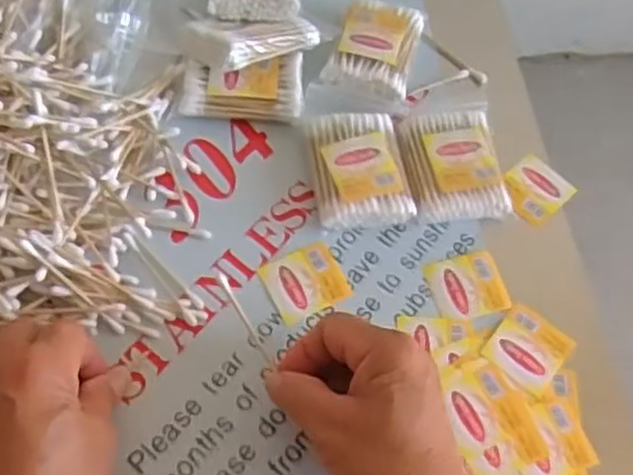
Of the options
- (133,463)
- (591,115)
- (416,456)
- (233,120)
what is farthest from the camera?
(591,115)

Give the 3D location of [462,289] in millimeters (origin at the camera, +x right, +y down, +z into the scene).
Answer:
(84, 30, 428)

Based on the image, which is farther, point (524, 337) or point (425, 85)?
point (425, 85)

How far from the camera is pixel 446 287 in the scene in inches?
16.86

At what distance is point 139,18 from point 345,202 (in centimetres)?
17.7

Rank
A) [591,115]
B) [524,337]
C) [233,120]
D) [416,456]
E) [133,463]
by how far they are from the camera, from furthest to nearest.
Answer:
[591,115] > [233,120] > [524,337] > [133,463] > [416,456]

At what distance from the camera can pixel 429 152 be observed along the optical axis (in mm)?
457

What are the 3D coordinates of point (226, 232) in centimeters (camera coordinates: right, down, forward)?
(-5.3, -0.3, 43.8)

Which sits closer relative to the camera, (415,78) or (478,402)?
(478,402)

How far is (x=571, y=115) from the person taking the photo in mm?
1108

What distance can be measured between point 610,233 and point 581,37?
33.3 centimetres

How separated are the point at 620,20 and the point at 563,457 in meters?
0.956

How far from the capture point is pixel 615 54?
3.694 feet

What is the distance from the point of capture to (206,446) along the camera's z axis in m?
0.379

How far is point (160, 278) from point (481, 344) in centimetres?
18.4

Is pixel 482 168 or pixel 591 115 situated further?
pixel 591 115

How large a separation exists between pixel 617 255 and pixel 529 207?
62.1cm

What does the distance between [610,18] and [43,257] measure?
3.462 ft

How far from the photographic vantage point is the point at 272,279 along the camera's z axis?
424mm

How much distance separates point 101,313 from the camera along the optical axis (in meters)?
0.394

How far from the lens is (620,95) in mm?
1090

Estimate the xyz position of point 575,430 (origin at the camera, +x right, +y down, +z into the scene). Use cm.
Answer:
(13.8, 10.3, 39.1)

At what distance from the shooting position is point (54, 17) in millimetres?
466
